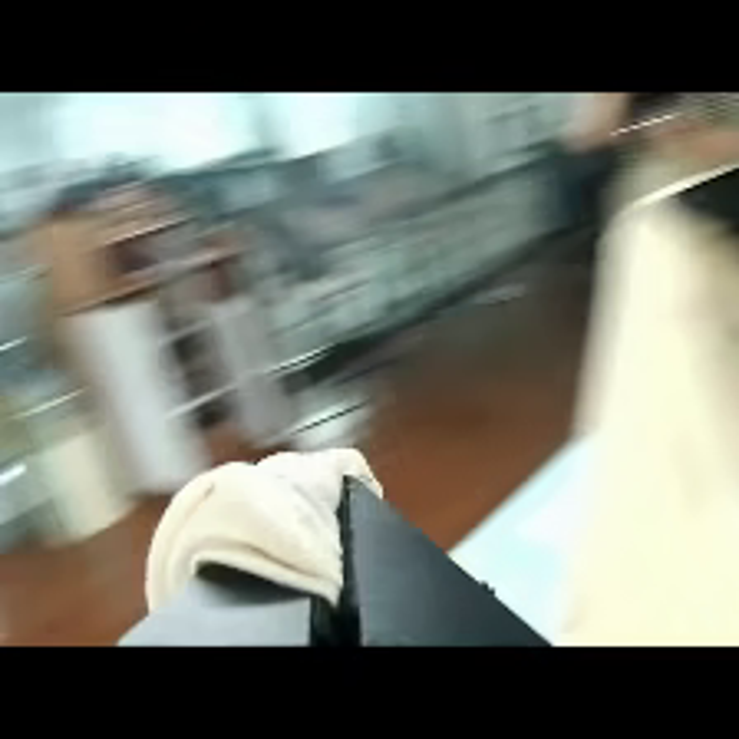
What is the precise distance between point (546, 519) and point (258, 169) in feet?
7.574

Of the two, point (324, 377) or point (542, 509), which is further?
point (324, 377)

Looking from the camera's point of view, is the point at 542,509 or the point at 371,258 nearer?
the point at 542,509

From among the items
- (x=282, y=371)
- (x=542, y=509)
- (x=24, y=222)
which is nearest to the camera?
(x=542, y=509)

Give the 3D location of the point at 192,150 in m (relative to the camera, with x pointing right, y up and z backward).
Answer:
(-0.576, 0.887, -3.024)

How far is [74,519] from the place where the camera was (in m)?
2.713

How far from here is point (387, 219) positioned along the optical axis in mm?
3667

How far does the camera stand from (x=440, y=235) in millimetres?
3854

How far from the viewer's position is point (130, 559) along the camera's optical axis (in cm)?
251.7

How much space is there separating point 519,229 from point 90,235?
2.294m

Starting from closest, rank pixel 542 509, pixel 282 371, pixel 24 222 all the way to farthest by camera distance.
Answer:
pixel 542 509, pixel 24 222, pixel 282 371

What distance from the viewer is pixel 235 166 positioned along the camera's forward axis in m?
3.143

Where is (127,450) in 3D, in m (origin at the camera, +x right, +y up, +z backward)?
(-0.783, -0.247, -2.861)

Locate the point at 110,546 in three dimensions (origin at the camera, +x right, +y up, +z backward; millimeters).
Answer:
(-767, -540, -2603)

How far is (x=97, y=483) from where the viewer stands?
2.751 meters

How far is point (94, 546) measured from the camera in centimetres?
261.7

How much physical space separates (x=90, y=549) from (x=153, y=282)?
99.8 cm

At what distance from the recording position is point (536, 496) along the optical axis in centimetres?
136.2

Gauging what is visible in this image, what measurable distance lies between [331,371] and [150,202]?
1.072 metres

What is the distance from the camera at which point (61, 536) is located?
8.889ft

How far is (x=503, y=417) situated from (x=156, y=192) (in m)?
1.530

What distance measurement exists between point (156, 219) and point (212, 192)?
26.5cm

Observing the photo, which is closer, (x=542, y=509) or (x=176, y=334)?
(x=542, y=509)
